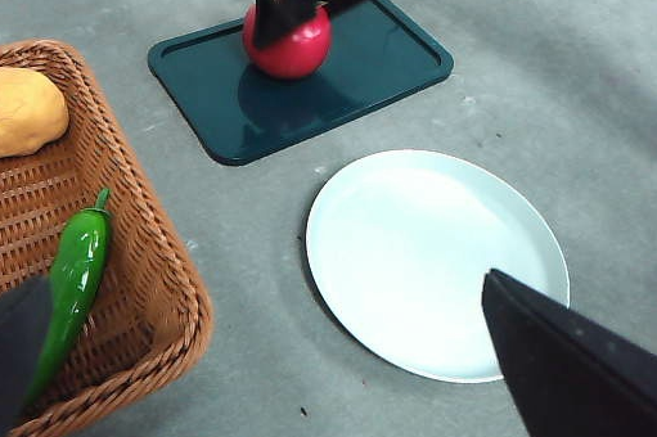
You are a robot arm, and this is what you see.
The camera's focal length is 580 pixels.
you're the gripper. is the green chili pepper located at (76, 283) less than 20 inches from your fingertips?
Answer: yes
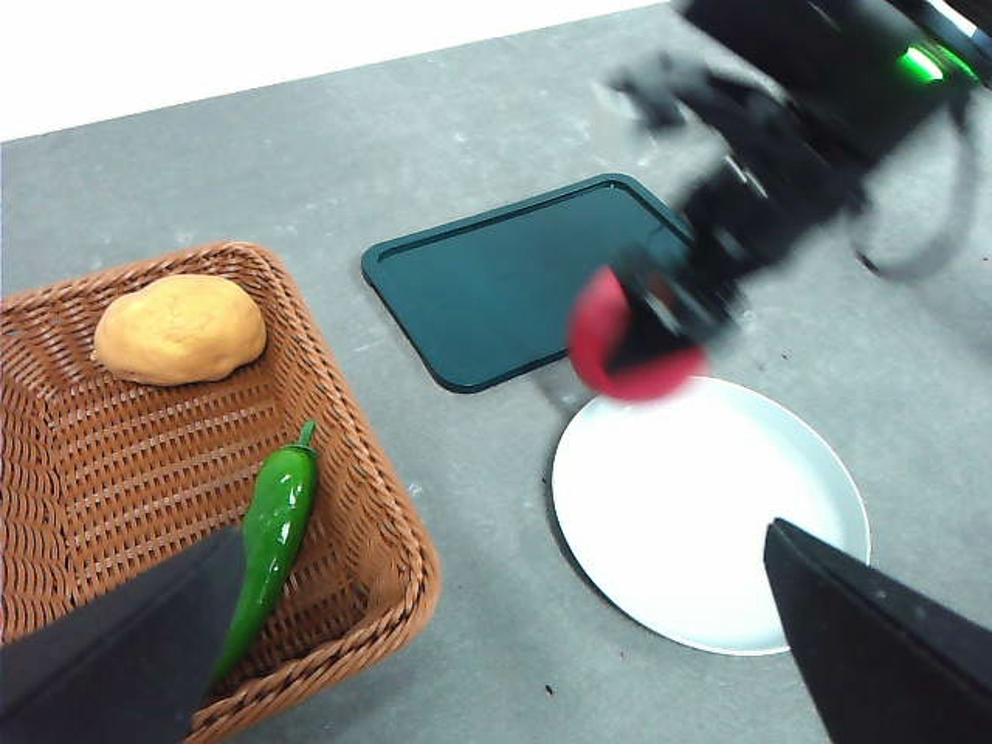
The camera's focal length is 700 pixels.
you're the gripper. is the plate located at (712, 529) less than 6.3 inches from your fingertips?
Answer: no
